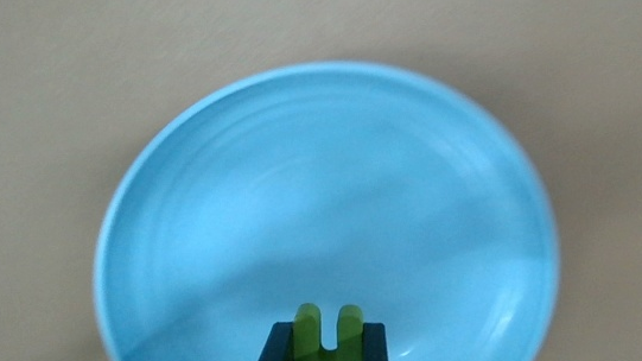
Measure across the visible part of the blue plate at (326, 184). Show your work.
Real span ≈ 18.8 cm
Opposite edges: (102, 232), (554, 228)
Span in pixels = √((554 − 102)² + (232 − 228)²) = 452 px
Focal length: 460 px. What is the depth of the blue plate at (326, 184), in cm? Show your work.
Distance from the camera = focal length × real span ÷ span in pixels = 460 × 18.8 ÷ 452 = 19.1 cm
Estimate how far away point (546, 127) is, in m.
0.215
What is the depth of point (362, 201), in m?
0.209
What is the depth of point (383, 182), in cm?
20.8
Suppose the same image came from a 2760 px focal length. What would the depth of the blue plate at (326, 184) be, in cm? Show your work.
Distance from the camera = focal length × real span ÷ span in pixels = 2760 × 18.8 ÷ 452 = 114.8 cm
